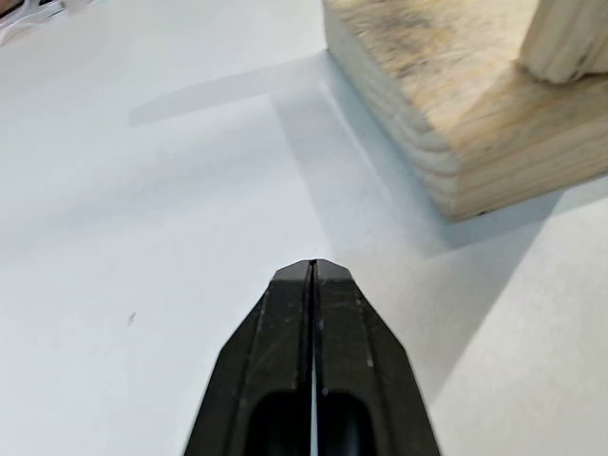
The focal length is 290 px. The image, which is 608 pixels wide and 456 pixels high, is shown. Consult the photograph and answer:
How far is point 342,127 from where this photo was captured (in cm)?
15.2

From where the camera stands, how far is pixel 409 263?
107mm

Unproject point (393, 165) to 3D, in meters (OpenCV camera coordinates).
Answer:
(0.039, -0.038, 0.133)

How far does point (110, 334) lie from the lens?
11.1 centimetres

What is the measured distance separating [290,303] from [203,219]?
0.274 feet

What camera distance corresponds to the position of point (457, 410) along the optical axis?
83 millimetres

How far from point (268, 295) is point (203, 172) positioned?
0.344 ft

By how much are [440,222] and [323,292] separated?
67mm

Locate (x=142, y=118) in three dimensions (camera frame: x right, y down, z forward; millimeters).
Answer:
(-109, -85, 189)

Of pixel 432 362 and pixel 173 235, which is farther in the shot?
pixel 173 235

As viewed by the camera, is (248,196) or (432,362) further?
(248,196)

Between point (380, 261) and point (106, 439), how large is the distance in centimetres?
11.0

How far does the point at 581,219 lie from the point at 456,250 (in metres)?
0.045

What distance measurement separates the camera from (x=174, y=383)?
0.098 meters

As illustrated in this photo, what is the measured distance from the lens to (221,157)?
156mm

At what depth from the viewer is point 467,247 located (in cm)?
10.6

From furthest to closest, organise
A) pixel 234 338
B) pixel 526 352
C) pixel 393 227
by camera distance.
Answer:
1. pixel 393 227
2. pixel 526 352
3. pixel 234 338

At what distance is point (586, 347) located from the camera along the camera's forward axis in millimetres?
86

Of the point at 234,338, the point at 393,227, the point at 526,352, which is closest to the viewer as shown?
the point at 234,338

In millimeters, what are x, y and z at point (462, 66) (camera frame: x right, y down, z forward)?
(57, -68, 107)

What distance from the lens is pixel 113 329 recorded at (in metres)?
0.112
